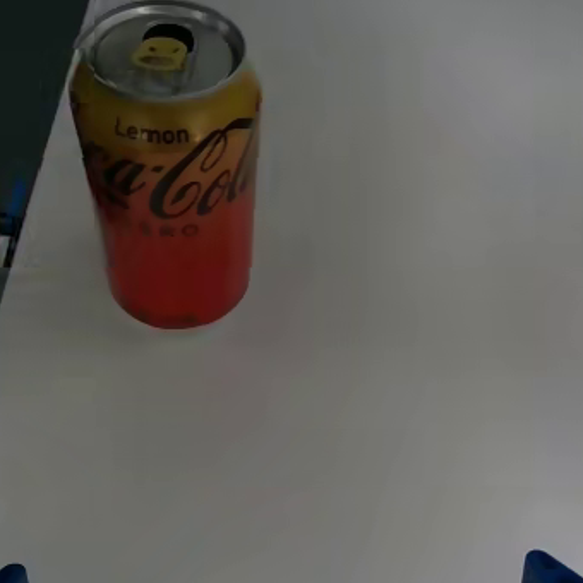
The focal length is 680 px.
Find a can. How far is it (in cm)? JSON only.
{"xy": [167, 124], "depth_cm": 21.2}
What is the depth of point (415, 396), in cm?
30.0
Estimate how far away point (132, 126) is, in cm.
21.2
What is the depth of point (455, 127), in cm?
40.1
